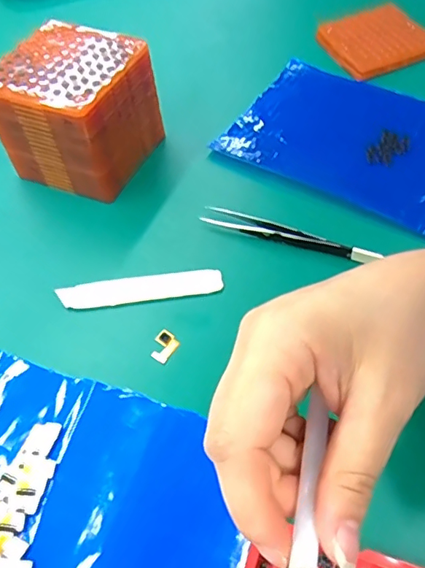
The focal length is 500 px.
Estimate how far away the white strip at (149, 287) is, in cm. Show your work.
Edges: (59, 300), (222, 278)
True size across the line of sight ~ 10.6 cm
Size in pixels = sqrt((222 - 59)**2 + (300 - 278)**2) = 164 px
Distance from the camera = focal length * true size / size in pixels = 500 * 10.6 / 164 = 32.3 cm
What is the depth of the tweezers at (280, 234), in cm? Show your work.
Edges: (210, 211), (383, 256)
True size across the line of sight ~ 12.3 cm
Size in pixels = sqrt((383 - 210)**2 + (256 - 211)**2) = 179 px
Distance from the camera = focal length * true size / size in pixels = 500 * 12.3 / 179 = 34.4 cm
